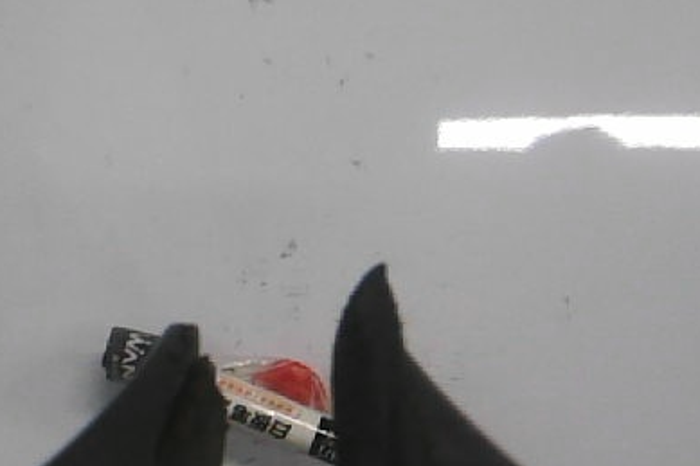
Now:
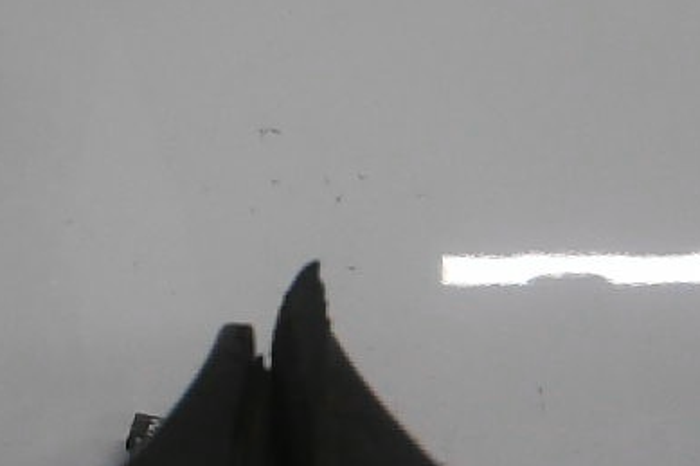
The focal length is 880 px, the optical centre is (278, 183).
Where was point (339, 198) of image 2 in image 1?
[342, 82]
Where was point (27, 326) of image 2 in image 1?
out of view
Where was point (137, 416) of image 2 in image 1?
[114, 330]
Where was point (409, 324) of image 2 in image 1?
[422, 226]
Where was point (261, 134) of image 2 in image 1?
[251, 5]
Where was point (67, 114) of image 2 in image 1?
out of view
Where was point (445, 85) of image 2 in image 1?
out of view
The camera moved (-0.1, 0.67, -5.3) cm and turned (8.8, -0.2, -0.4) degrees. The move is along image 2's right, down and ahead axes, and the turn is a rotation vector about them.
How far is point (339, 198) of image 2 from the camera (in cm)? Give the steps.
In image 1: (342, 82)
Lens distortion: small
Corrected for the turn = (342, 82) rotated by (-8.8, 0.2, 0.4) degrees = (345, 218)
Shift in y = 218 - 198 = 20 px
Pixels from centre = 218 - 183 = 35 px
Depth = (focal length × move down - pixels from centre × move ahead) / shift = (880 × 0.67 - 35 × (-5.3)) / 20 = (589.6 - (-185.5)) / 20 = 775.1 / 20 = 38.8 cm
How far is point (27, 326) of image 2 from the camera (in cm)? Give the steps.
In image 1: out of view, so can't triangulate
Depth by eye ≈ 39.0 cm
